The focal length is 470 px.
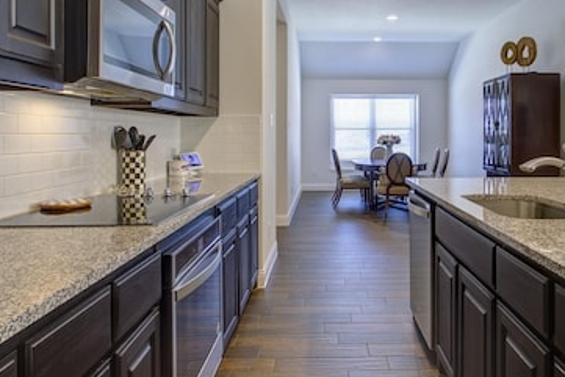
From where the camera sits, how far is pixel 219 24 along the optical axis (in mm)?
3522

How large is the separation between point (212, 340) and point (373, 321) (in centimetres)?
119

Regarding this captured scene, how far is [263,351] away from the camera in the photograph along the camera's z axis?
2.62m

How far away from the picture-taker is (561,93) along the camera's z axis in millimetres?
4562

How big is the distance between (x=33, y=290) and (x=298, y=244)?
13.1 ft

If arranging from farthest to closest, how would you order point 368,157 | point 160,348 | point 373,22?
point 368,157 > point 373,22 > point 160,348

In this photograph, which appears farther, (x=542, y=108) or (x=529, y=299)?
(x=542, y=108)

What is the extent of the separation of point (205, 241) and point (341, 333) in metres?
1.18

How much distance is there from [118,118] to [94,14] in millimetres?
1215

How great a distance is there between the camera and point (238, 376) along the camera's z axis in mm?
2385

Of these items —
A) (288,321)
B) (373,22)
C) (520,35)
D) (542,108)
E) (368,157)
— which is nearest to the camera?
(288,321)

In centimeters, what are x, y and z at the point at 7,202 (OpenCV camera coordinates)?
(-95, 4, 180)

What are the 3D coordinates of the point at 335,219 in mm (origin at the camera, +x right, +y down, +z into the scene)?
(729, 400, 6268)

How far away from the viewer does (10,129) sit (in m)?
1.77

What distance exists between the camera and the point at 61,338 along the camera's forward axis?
1.02 m

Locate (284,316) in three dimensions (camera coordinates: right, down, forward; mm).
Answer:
(28, 790, 3069)

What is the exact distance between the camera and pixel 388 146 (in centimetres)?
814

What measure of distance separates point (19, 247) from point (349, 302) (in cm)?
233

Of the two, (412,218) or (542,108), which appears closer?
(412,218)

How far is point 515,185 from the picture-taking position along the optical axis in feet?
7.97

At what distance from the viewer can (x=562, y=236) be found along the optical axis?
1.21 m

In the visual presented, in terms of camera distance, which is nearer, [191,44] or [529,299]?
[529,299]

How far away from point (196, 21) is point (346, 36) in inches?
217
